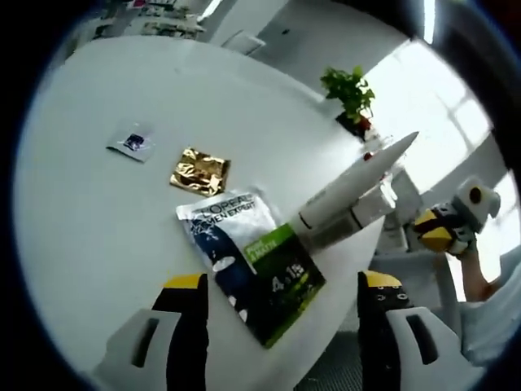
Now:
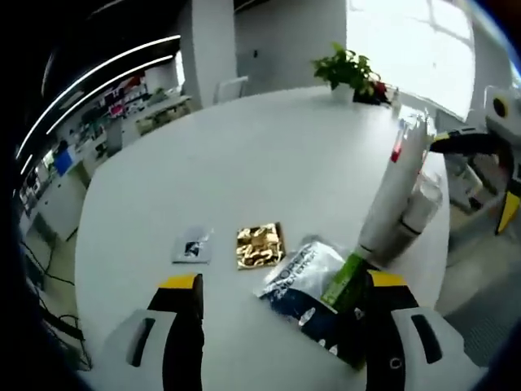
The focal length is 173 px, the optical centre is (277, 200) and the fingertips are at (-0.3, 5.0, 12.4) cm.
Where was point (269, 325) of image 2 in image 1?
[180, 252]
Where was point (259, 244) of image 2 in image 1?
[201, 170]
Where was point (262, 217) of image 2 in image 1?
[215, 149]
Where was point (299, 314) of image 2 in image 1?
[216, 257]
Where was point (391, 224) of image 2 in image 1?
[339, 209]
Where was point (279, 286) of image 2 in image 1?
[205, 218]
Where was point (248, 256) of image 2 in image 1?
[186, 175]
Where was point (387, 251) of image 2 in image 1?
[320, 235]
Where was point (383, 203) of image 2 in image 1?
[340, 187]
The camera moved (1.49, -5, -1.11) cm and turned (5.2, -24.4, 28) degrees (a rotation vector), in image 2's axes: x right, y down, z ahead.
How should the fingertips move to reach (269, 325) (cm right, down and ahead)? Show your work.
Same point in image 1: (180, 252)
Lens distortion: too large to triangulate
Depth ≈ 14.5 cm
Right of the camera ≈ -0.8 cm
Down from the camera ≈ 12.9 cm
From the fingertips = (right, down, depth) - fingertips = (-0.8, 12.9, 14.5) - (-0.3, 5.0, 12.4) = (-0.5, 7.9, 2.1) cm
Between the fingers? no
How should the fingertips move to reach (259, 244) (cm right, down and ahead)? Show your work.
Same point in image 1: (201, 170)
Lens distortion: small
With the camera's turn undone = (201, 170) rotated by (-5.2, 24.4, -28) degrees = (276, 206)
Shift in y = 206 - 244 = -38 px
Pixels from centre = 206 - 200 = 6 px
Depth = (focal length * move down - pixels from centre * move ahead) / shift = (173 * (-5) - 6 * (-1.11)) / (-38) = (-865 - (-6.66)) / (-38) = -858.34 / (-38) = 22.6 cm
Right of the camera ≈ -2.4 cm
Down from the camera ≈ 5.9 cm
From the fingertips = (right, down, depth) - fingertips = (-2.4, 5.9, 22.6) - (-0.3, 5.0, 12.4) = (-2.1, 0.9, 10.2) cm
Between the fingers? no
